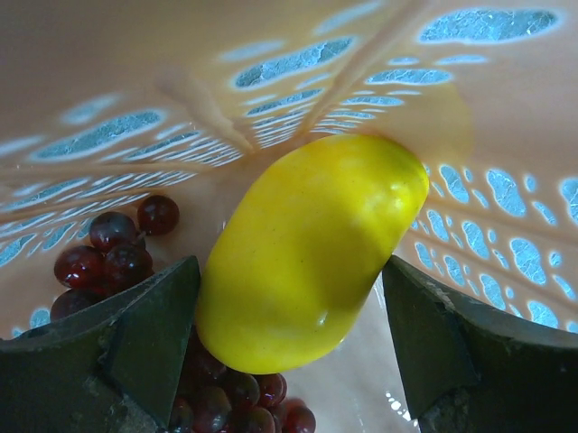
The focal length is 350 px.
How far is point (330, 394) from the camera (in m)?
0.208
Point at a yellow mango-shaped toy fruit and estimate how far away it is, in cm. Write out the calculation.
Position in the image: (300, 254)
Edge pixels: (235, 368), (370, 136)
Span in pixels = sqrt((370 - 235)^2 + (368 - 136)^2) = 268 px
Real span: about 9.5 cm
Depth = focal length * real span / span in pixels = 350 * 9.5 / 268 = 12.4 cm
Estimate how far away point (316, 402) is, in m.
0.208
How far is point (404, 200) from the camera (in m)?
0.121
